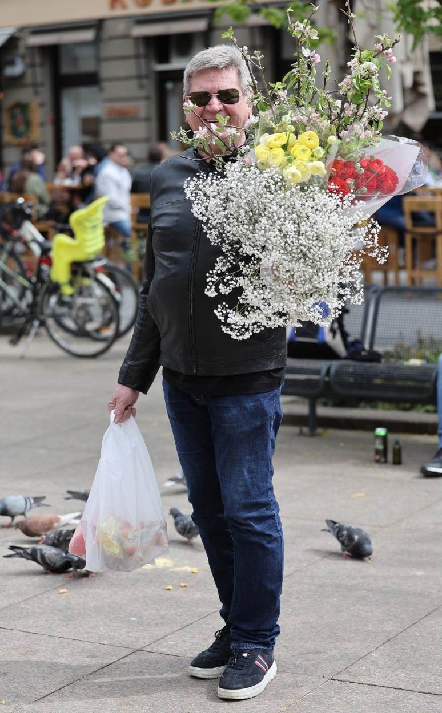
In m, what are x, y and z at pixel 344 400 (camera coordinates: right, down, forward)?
(0.87, 0.31, 15.80)

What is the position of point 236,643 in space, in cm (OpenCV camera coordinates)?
(5, 92, 717)

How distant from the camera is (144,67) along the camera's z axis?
43219 mm

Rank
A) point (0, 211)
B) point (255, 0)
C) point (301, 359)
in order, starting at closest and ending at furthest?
point (301, 359), point (255, 0), point (0, 211)

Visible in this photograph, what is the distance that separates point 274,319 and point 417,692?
1.30 meters

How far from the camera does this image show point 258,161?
6.43 m

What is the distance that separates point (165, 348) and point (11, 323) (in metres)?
17.6

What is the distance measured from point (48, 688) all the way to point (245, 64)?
6.91 ft

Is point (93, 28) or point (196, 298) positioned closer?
point (196, 298)

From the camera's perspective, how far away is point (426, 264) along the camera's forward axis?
27.2m

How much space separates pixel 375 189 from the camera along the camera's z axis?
671 centimetres

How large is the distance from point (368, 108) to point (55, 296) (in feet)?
50.1

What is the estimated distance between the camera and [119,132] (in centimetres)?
4406

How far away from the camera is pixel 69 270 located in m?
21.3

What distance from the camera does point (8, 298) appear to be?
2414cm

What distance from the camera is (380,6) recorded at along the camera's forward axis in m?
22.3

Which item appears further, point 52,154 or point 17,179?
point 52,154

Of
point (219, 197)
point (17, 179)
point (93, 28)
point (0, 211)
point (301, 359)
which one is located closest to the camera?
point (219, 197)

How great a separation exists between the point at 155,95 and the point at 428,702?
121ft

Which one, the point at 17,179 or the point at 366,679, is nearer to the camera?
the point at 366,679

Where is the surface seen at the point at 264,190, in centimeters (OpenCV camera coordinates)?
(12, -48, 637)

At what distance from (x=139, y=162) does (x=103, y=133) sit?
1626 millimetres

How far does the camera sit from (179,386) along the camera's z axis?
7137mm
